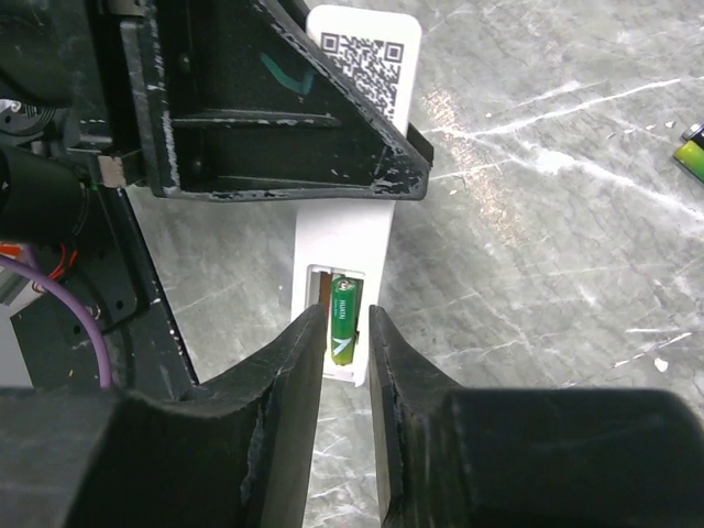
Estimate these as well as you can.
How far from the camera would you say the surface at (222, 327) is? Answer in a sentence.
Relative to the camera, the surface at (222, 327) sits at a depth of 28.8 centimeters.
How far from the camera would you say the surface at (56, 28) is? Answer in a sentence.
Relative to the camera, the surface at (56, 28) sits at a depth of 11.1 centimeters.
How far from the camera would you say the surface at (160, 372) is? Answer in a sentence.
Relative to the camera, the surface at (160, 372) sits at a depth of 29.6 centimeters.
How far from the camera would you say the surface at (468, 337) is? Answer in a sentence.
Relative to the camera, the surface at (468, 337) sits at a depth of 24.8 centimeters.
How far from the camera would you say the surface at (329, 289) is? Answer in a sentence.
Relative to the camera, the surface at (329, 289) sits at a depth of 17.5 centimeters.
How far from the camera would you say the surface at (501, 340) is? Answer in a sentence.
Relative to the camera, the surface at (501, 340) sits at a depth of 24.4 centimeters.
